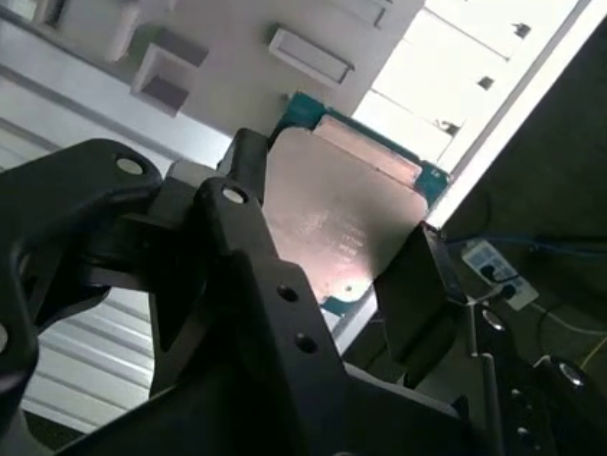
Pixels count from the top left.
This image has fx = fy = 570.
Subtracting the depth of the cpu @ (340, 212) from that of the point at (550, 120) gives 109.1 centimetres.
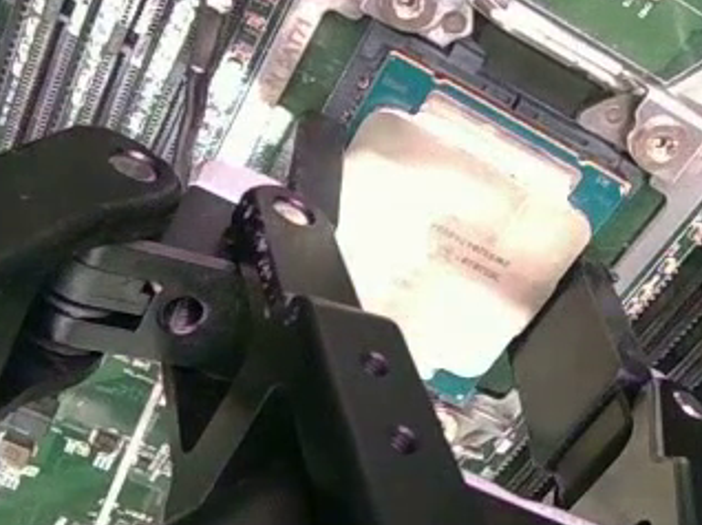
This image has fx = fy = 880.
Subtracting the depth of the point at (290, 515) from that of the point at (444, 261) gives 7.1 centimetres.
